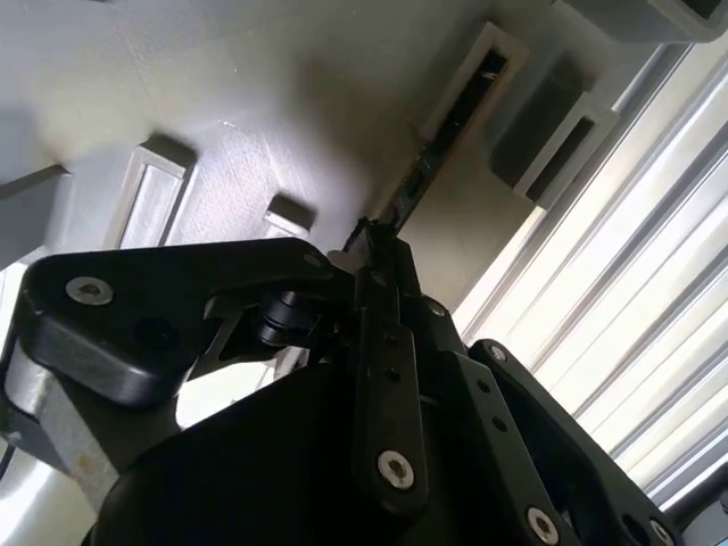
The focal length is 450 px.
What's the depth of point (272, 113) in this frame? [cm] 15.1 cm.
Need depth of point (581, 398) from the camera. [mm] 229 mm.
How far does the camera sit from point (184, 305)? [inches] 3.1 in.
